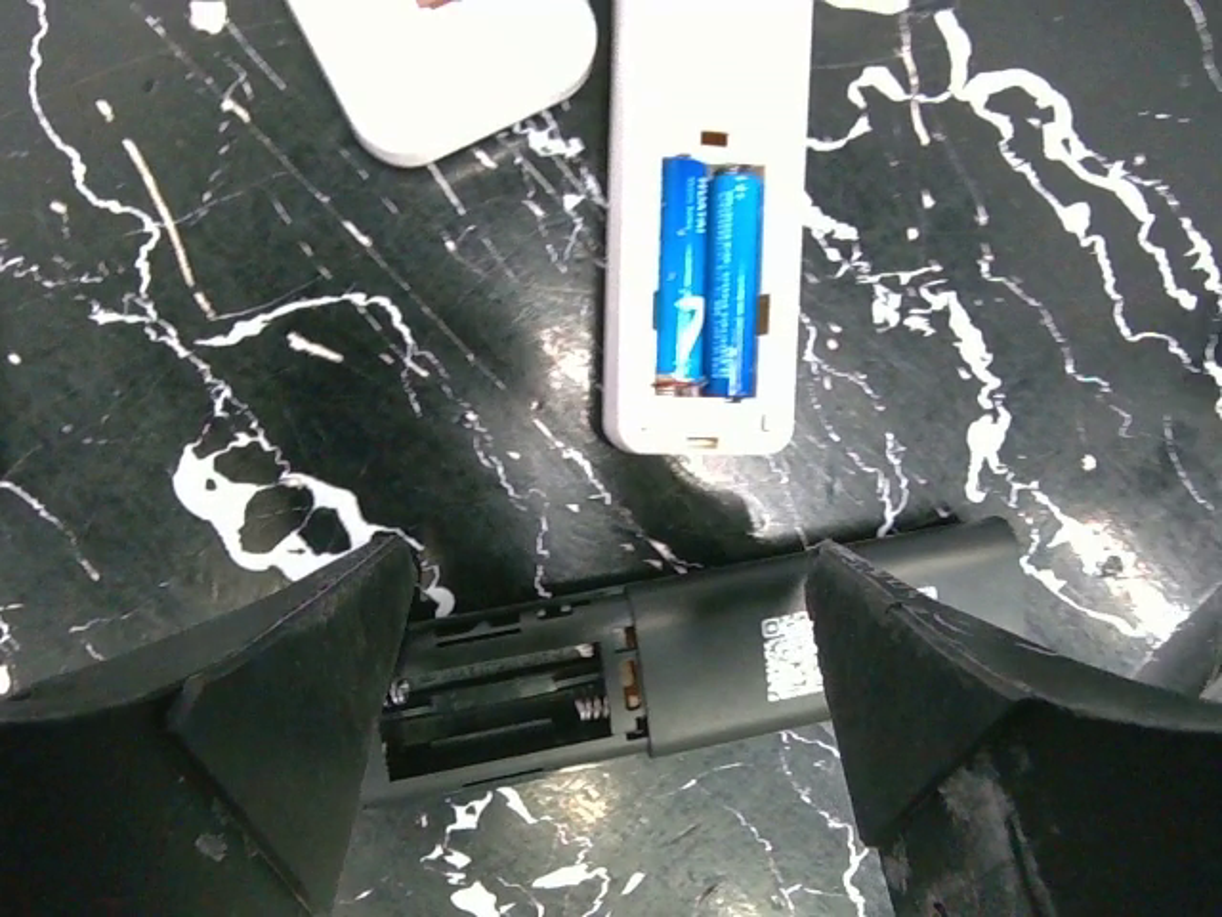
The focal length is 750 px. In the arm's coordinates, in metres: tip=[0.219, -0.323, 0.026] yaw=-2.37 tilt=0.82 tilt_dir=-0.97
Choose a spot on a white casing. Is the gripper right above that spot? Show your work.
White casing: pixel (701, 65)
Going straight down, the gripper lands at: (591, 548)
Gap right in the picture ≈ 0.016 m
Gap up in the picture ≈ 0.095 m
Picture right, in the arm's axes = (cos(yaw), sin(yaw)) = (cos(-2.37), sin(-2.37)) = (-0.717, -0.697)
Picture up, in the arm's axes = (-sin(yaw), cos(yaw)) = (0.697, -0.717)
Move = gap right × picture right + gap up × picture up = 0.016 × (-0.717, -0.697) + 0.095 × (0.697, -0.717) = (0.055, -0.079) m
New position = tip + move = (0.219, -0.323) + (0.055, -0.079) = (0.274, -0.402) m
Distance to move = √(0.055² + (-0.079)²) = 0.096 m
Lined up (within 0.02 m)? 0.096 ≥ 0.02, so no
